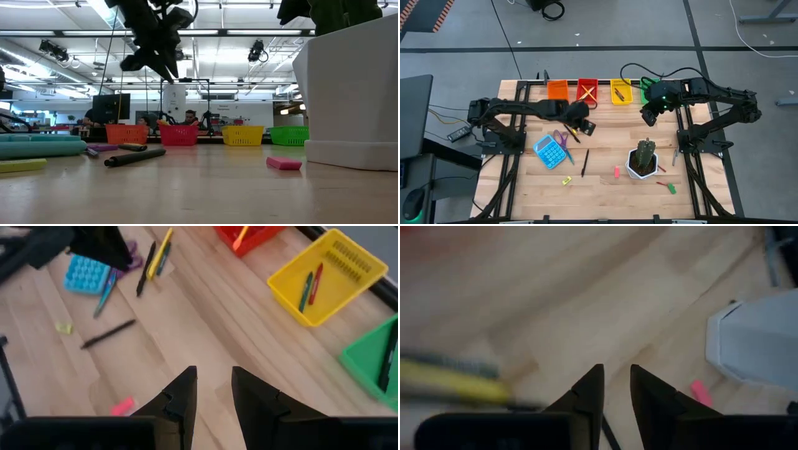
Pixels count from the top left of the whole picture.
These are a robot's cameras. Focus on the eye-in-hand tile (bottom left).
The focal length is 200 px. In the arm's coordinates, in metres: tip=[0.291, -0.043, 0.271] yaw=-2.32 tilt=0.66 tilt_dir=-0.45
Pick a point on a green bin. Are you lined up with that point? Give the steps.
Green bin: at (376, 360)
Going straight down, the gripper lands at: (237, 389)
Offset right in the image ~ 0.233 m
Offset up in the image ~ 0.045 m
Image right, in the arm's axes = (cos(yaw), sin(yaw)) = (cos(-2.32), sin(-2.32)) = (-0.681, -0.732)
Image up, in the arm's axes = (-sin(yaw), cos(yaw)) = (0.732, -0.681)
Move = offset right * image right + offset up * image up = 0.233 * (-0.681, -0.732) + 0.045 * (0.732, -0.681) = (-0.126, -0.201) m
New position = tip + move = (0.291, -0.043) + (-0.126, -0.201) = (0.165, -0.244) m
Length of the move = sqrt((-0.126)**2 + (-0.201)**2) = 0.237 m
Lined up (within 0.02 m)? 0.237 >= 0.02, so no
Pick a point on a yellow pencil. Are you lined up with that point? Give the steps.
Yellow pencil: at (160, 252)
Going straight down, the gripper lands at: (237, 389)
Offset right in the image ~ -0.161 m
Offset up in the image ~ 0.308 m
Image right, in the arm's axes = (cos(yaw), sin(yaw)) = (cos(-2.32), sin(-2.32)) = (-0.681, -0.732)
Image up, in the arm's axes = (-sin(yaw), cos(yaw)) = (0.732, -0.681)
Move = offset right * image right + offset up * image up = -0.161 * (-0.681, -0.732) + 0.308 * (0.732, -0.681) = (0.335, -0.092) m
New position = tip + move = (0.291, -0.043) + (0.335, -0.092) = (0.626, -0.135) m
Length of the move = sqrt(0.335**2 + (-0.092)**2) = 0.347 m
Lined up (within 0.02 m)? 0.347 >= 0.02, so no
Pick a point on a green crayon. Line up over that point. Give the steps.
Green crayon: at (306, 291)
Going straight down, the gripper lands at: (237, 389)
Offset right in the image ~ 0.138 m
Offset up in the image ~ 0.179 m
Image right, in the arm's axes = (cos(yaw), sin(yaw)) = (cos(-2.32), sin(-2.32)) = (-0.681, -0.732)
Image up, in the arm's axes = (-sin(yaw), cos(yaw)) = (0.732, -0.681)
Move = offset right * image right + offset up * image up = 0.138 * (-0.681, -0.732) + 0.179 * (0.732, -0.681) = (0.037, -0.223) m
New position = tip + move = (0.291, -0.043) + (0.037, -0.223) = (0.328, -0.266) m
Length of the move = sqrt(0.037**2 + (-0.223)**2) = 0.226 m
Lined up to begin with (within 0.02 m)? 0.226 >= 0.02, so no
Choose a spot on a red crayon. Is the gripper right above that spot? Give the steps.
Red crayon: at (317, 276)
Going straight down, the gripper lands at: (237, 389)
Offset right in the image ~ 0.162 m
Offset up in the image ~ 0.208 m
Image right, in the arm's axes = (cos(yaw), sin(yaw)) = (cos(-2.32), sin(-2.32)) = (-0.681, -0.732)
Image up, in the arm's axes = (-sin(yaw), cos(yaw)) = (0.732, -0.681)
Move = offset right * image right + offset up * image up = 0.162 * (-0.681, -0.732) + 0.208 * (0.732, -0.681) = (0.042, -0.260) m
New position = tip + move = (0.291, -0.043) + (0.042, -0.260) = (0.333, -0.303) m
Length of the move = sqrt(0.042**2 + (-0.260)**2) = 0.263 m
Lined up (within 0.02 m)? 0.263 >= 0.02, so no
